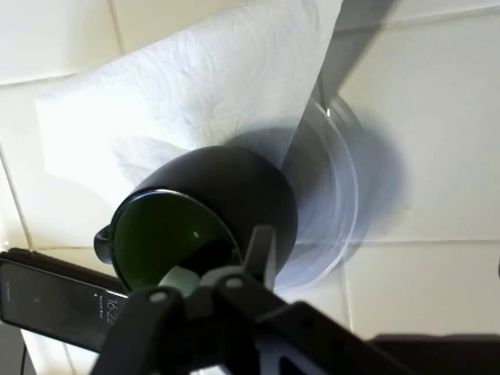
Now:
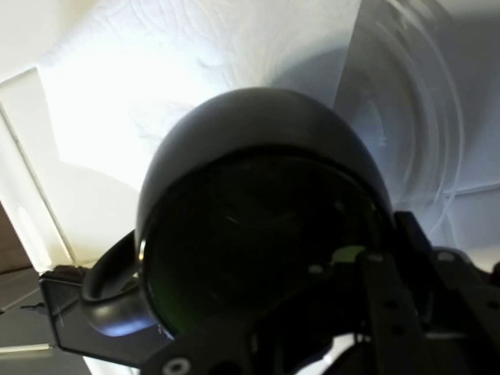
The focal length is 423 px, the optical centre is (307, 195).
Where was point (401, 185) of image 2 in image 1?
[313, 231]
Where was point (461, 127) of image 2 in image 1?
[358, 199]
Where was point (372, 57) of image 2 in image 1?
[305, 139]
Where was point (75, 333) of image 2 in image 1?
[18, 308]
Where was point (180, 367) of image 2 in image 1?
on the gripper
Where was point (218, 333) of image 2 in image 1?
on the gripper
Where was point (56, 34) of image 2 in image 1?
[53, 60]
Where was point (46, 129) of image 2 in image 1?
[27, 133]
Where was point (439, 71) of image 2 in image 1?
[349, 158]
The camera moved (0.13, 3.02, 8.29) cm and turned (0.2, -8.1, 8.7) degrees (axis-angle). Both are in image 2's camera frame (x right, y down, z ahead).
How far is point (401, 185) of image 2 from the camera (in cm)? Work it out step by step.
Same point in image 1: (313, 231)
Lens distortion: small
Without the rotation = (313, 231) rotated by (-0.2, 8.1, -8.7) degrees = (379, 227)
Shift in y = 227 - 185 = 42 px
Pixels from centre = 227 - 195 = 32 px
Depth = (focal length * move down - pixels from centre * move ahead) / shift = (423 * 3.02 - 32 * 8.29) / 42 = (1277.46 - 265.28) / 42 = 1012.18 / 42 = 24.1 cm
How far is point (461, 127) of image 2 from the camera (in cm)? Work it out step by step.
Same point in image 1: (358, 199)
Lens distortion: small
Without the rotation = (358, 199) rotated by (-0.2, 8.1, -8.7) degrees = (420, 188)
Shift in y = 188 - 127 = 61 px
Pixels from centre = 188 - 195 = -7 px
Depth = (focal length * move down - pixels from centre * move ahead) / shift = (423 * 3.02 - (-7) * 8.29) / 61 = (1277.46 - (-58.03)) / 61 = 1335.49 / 61 = 21.9 cm
